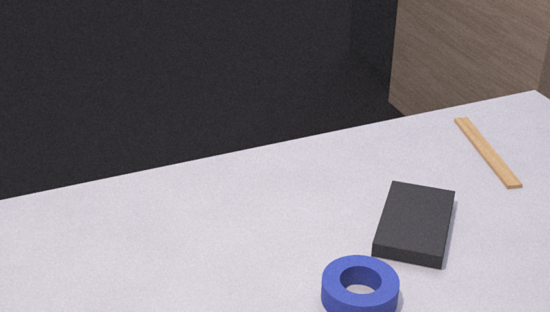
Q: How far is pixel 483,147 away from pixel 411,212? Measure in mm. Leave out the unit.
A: 159
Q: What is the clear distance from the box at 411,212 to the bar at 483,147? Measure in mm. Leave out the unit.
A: 61
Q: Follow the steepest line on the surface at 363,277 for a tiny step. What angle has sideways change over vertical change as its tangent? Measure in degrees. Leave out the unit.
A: 0
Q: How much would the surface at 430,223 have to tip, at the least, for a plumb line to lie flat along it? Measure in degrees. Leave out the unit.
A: 90
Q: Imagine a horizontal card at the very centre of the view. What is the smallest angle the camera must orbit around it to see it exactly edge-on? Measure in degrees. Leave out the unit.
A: 32
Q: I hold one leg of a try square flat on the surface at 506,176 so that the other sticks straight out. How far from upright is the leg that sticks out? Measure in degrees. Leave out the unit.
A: 0
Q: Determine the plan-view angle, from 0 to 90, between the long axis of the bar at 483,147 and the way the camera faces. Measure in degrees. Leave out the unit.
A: 11
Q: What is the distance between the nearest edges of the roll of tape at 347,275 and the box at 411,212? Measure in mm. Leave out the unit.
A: 23
